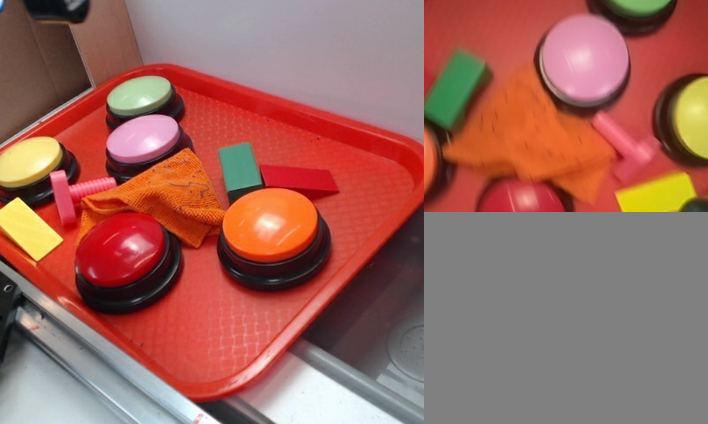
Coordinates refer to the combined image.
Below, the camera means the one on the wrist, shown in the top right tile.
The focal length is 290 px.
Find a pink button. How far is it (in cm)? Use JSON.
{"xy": [585, 60], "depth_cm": 23.0}
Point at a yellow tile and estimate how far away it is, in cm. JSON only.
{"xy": [654, 197], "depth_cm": 25.2}
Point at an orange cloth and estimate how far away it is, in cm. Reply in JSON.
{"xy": [528, 138], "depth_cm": 23.1}
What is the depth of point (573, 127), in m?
0.25
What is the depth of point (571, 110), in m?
0.25
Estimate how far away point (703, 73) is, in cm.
26.5
